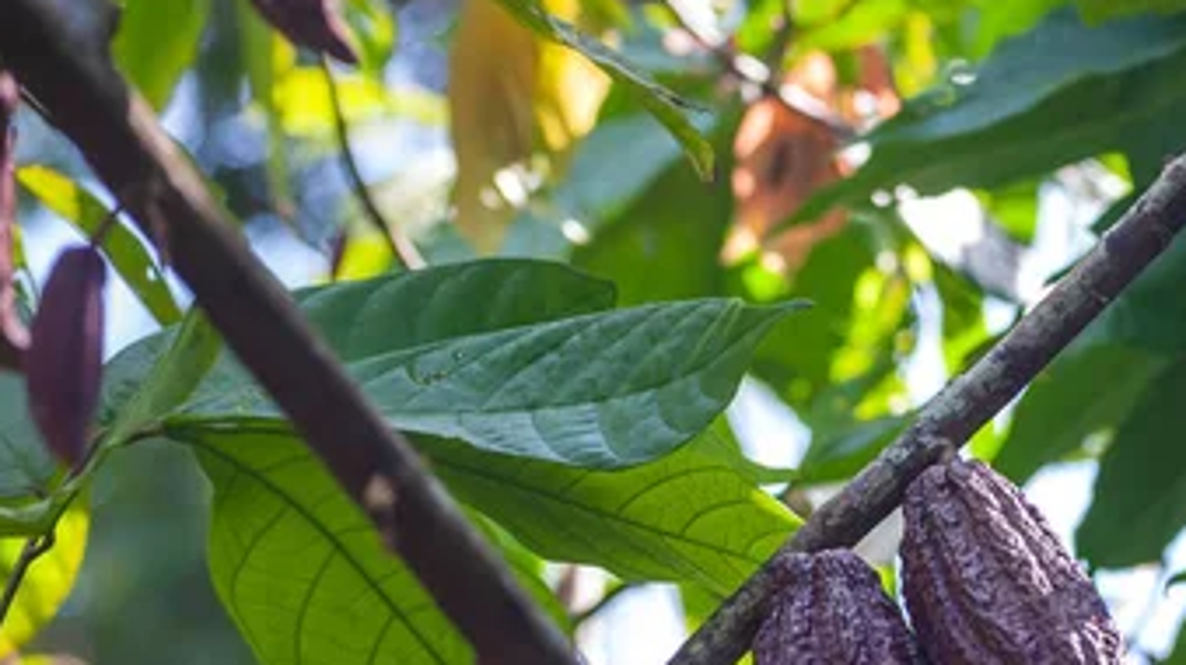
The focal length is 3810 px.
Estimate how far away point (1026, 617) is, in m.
1.390
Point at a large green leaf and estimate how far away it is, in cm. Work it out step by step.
Position in the image: (523, 362)
Endpoints: (222, 362), (746, 369)
Apparent span = √((746 - 222)² + (369 - 362)²) = 524 px
Real span ≈ 20.5 cm
Depth = focal length · real span / apparent span = 3810 · 20.5 / 524 = 149.1 cm
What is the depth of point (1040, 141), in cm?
186.5
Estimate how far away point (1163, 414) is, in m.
1.951
